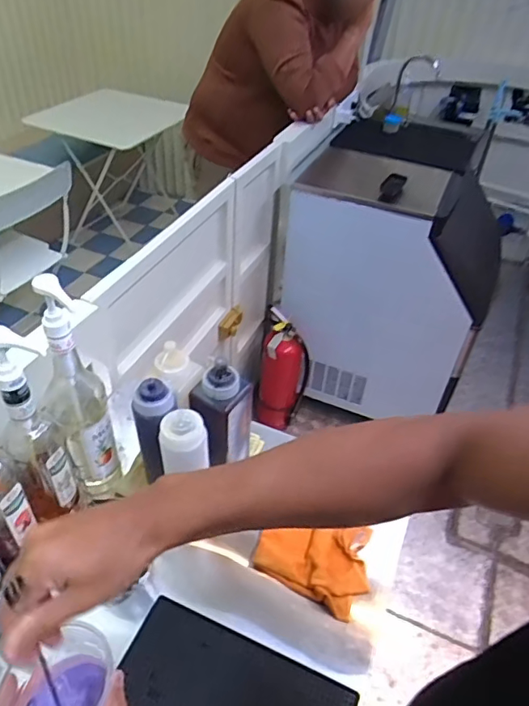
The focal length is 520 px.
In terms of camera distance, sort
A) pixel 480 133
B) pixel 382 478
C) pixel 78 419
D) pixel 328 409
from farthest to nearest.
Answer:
pixel 480 133, pixel 328 409, pixel 78 419, pixel 382 478

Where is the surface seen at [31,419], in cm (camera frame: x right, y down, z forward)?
(-31.3, 8.9, 70.1)

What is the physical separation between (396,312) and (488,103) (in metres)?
1.294

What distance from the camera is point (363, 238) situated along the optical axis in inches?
56.11

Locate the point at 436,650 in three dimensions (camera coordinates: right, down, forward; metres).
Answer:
(0.461, 0.798, 1.404)

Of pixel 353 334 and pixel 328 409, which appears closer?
pixel 353 334

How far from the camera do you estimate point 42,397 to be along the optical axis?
2.524ft

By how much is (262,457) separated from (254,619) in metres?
1.174

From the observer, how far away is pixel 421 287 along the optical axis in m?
1.496

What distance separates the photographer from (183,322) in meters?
1.531

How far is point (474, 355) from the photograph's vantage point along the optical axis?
7.113ft

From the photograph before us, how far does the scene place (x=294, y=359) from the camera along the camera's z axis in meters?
1.709

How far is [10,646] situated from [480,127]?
2520mm

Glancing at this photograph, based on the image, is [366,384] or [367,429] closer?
[367,429]

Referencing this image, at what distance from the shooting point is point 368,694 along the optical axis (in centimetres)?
135.8

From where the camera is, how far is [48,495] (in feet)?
2.563

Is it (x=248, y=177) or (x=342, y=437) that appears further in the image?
(x=248, y=177)

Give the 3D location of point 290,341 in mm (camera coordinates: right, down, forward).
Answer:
(86, -38, 1702)

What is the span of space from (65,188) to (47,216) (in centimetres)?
17.9

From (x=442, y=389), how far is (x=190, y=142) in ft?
4.041

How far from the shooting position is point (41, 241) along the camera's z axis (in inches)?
81.03

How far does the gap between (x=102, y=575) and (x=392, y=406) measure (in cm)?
157.7

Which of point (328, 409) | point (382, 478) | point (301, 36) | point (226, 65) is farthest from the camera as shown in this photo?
point (328, 409)
